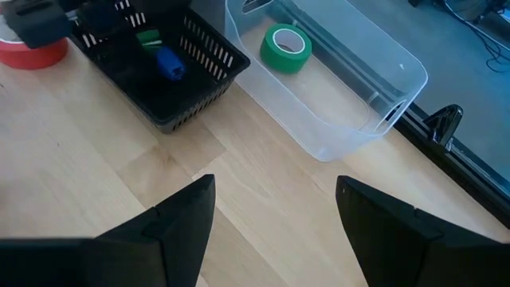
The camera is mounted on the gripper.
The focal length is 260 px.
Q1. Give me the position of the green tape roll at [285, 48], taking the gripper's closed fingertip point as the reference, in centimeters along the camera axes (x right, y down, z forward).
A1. (3.1, -14.2, 22.8)

